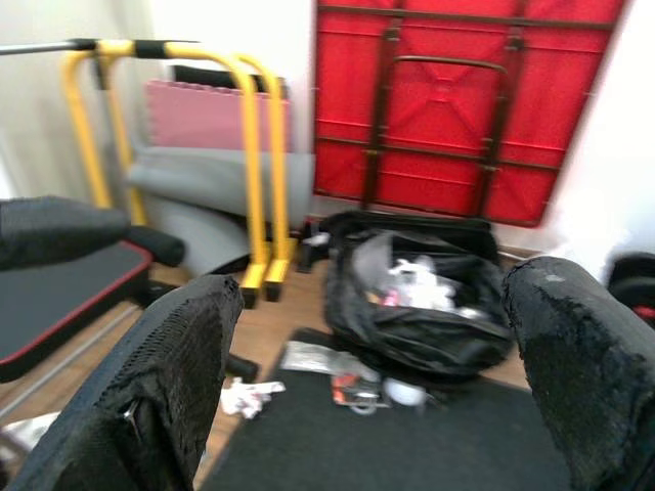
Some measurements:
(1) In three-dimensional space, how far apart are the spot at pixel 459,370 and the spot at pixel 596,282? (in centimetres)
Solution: Estimated: 94.3 centimetres.
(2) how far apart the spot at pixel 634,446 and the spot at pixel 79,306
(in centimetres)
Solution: Estimated: 66.6 centimetres.
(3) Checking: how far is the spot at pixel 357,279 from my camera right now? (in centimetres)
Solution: 100.1 centimetres.
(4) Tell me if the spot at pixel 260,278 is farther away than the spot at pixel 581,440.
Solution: Yes
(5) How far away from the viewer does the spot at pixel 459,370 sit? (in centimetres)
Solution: 94.2 centimetres from the camera.
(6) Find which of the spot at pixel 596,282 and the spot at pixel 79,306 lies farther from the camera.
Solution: Farther: the spot at pixel 79,306
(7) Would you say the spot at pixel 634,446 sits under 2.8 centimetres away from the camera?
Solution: No
